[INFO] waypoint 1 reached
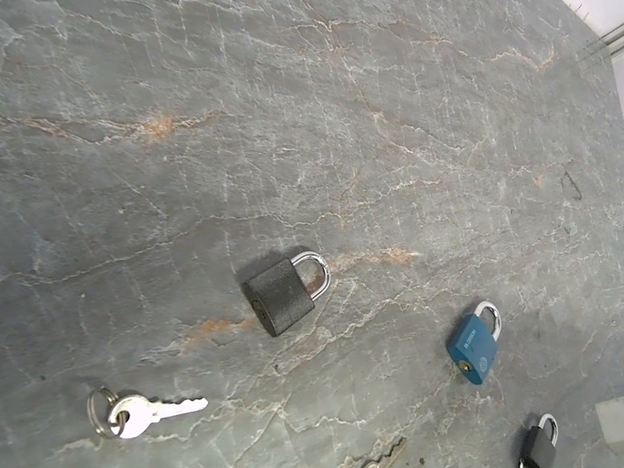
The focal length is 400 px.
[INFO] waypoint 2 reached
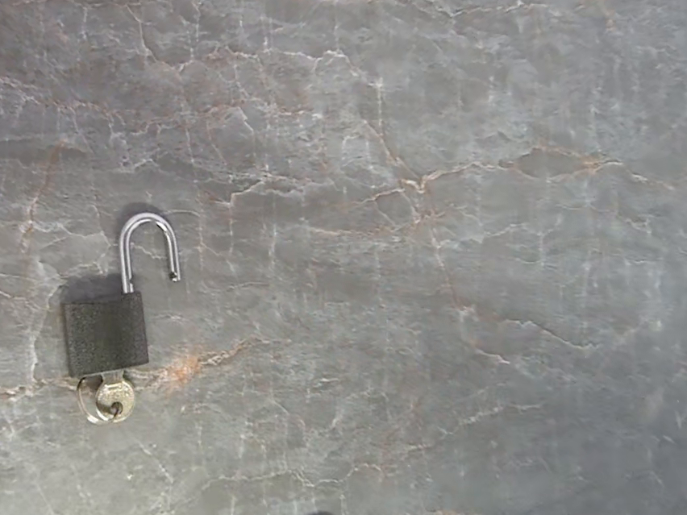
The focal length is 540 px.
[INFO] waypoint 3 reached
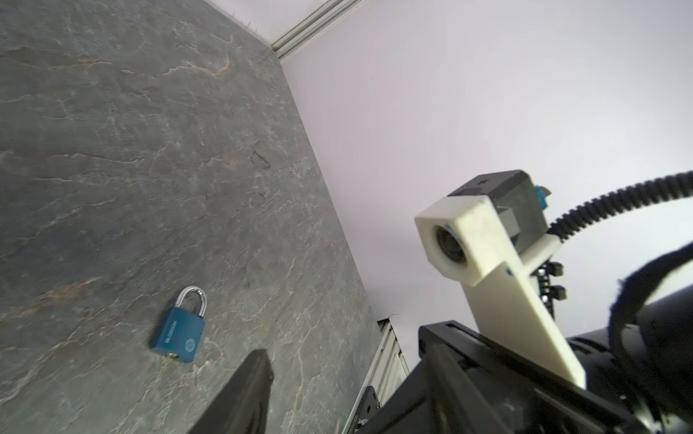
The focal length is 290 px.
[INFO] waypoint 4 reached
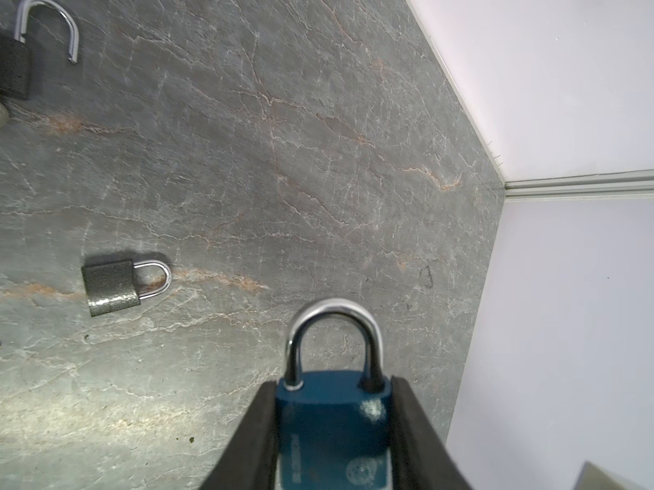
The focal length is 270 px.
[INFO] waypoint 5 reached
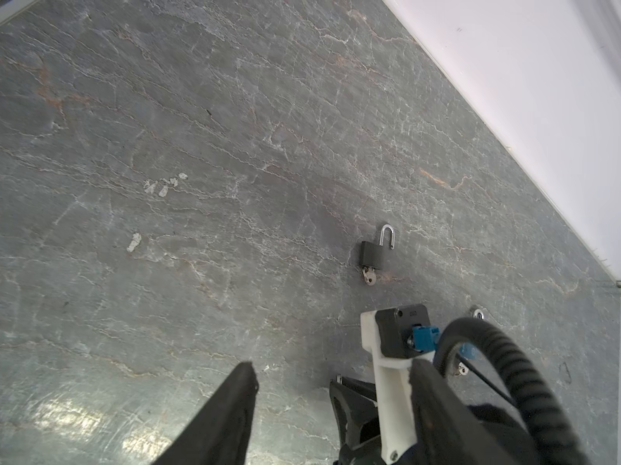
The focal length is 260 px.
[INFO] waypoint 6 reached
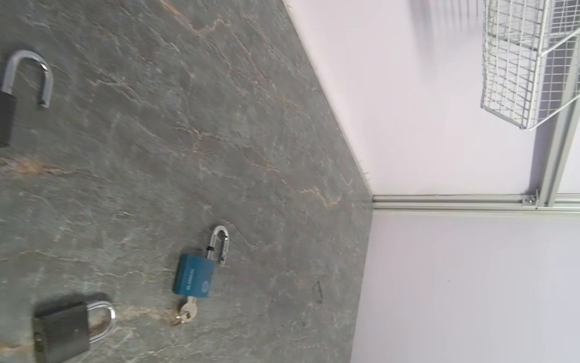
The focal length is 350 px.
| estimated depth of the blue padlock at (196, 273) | 33.4 cm. |
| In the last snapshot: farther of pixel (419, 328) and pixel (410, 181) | Pixel (410, 181). |
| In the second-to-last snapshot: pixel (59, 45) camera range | 23.5 cm. |
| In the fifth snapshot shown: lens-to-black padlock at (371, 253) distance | 31.9 cm. |
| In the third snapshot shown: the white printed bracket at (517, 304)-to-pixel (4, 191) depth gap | 6.9 cm. |
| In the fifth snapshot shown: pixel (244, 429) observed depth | 8.6 cm. |
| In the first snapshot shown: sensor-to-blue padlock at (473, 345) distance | 28.1 cm. |
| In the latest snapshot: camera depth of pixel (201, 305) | 36.0 cm. |
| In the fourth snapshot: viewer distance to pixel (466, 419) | 56.7 cm. |
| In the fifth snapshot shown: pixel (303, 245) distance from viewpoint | 29.7 cm. |
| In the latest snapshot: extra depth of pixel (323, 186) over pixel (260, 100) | 16.7 cm. |
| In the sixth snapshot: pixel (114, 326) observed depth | 27.9 cm. |
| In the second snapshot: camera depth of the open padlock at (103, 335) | 19.7 cm. |
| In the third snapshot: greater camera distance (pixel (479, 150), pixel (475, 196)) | Pixel (479, 150). |
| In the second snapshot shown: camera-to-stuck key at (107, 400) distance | 20.3 cm. |
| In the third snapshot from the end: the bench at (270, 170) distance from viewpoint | 26.7 cm. |
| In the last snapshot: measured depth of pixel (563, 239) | 72.7 cm. |
